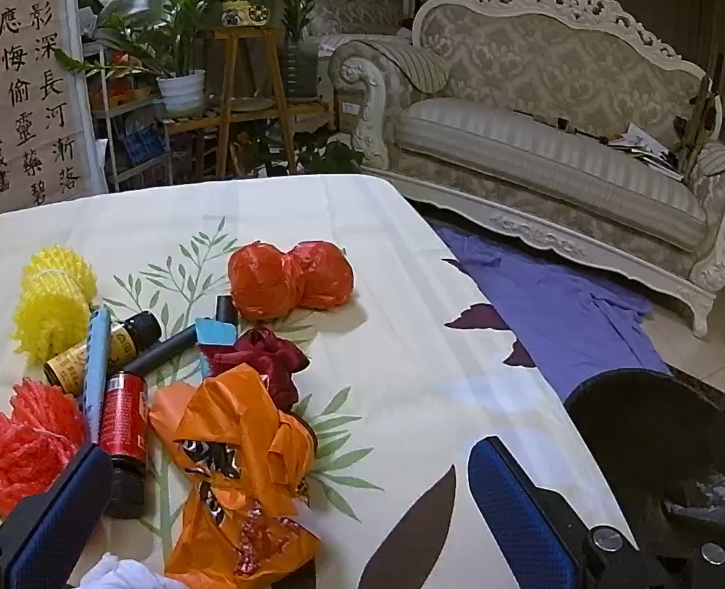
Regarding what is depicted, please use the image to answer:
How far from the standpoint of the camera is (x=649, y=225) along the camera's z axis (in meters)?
1.328

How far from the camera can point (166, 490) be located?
0.165 metres

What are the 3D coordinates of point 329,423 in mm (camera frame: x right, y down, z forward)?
(-15, 62, 208)

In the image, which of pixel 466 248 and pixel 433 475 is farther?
pixel 466 248

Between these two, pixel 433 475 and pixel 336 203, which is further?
pixel 336 203

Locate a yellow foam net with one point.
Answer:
(54, 302)

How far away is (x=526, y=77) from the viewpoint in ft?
6.017

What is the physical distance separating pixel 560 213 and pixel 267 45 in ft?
3.809

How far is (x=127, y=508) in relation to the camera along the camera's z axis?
0.145 m

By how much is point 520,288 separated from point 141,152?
1424 mm

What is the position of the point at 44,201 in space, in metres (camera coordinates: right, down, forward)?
(-0.834, -0.269, 0.937)

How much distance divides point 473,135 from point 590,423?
135.4 cm

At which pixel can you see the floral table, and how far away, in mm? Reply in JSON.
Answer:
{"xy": [390, 288], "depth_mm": 304}

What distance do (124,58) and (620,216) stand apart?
1854mm

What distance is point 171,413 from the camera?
18.1 centimetres

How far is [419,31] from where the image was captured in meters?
2.085

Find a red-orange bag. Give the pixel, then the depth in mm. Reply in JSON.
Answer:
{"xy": [290, 277], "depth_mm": 255}

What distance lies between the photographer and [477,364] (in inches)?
9.89

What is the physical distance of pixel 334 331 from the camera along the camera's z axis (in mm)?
263

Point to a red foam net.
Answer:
(24,454)

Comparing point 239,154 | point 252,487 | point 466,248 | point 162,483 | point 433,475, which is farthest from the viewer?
point 466,248

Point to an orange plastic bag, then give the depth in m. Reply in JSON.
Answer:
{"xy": [241, 474], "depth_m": 0.135}
